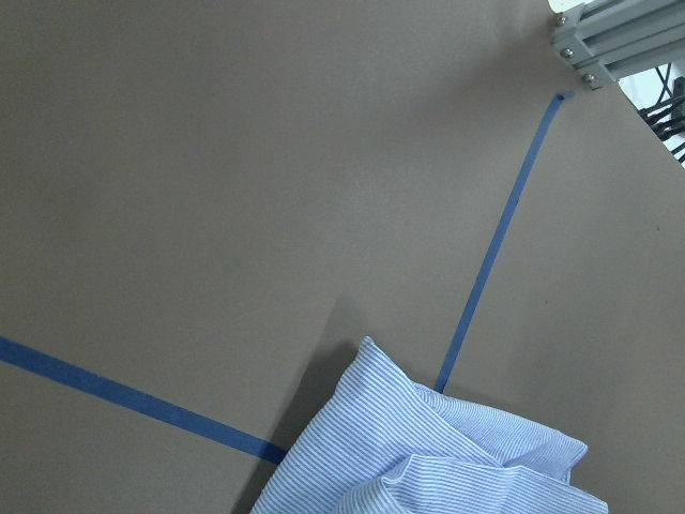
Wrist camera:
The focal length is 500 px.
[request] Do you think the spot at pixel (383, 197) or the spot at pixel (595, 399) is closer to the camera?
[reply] spot at pixel (383, 197)
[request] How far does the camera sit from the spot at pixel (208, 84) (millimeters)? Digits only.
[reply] 277
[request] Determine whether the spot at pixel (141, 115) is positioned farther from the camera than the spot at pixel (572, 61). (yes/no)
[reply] no
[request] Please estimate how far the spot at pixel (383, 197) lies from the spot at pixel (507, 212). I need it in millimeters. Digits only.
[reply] 115
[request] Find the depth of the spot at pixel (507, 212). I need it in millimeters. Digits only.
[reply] 388
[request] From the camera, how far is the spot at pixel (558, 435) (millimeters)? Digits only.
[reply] 393
